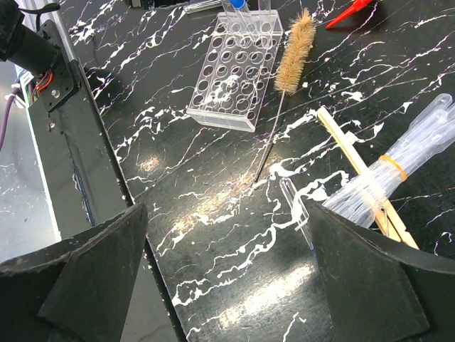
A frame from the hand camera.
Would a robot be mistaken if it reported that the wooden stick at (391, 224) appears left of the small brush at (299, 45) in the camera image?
Yes
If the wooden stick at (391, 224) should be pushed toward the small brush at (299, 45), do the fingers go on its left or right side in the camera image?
Right
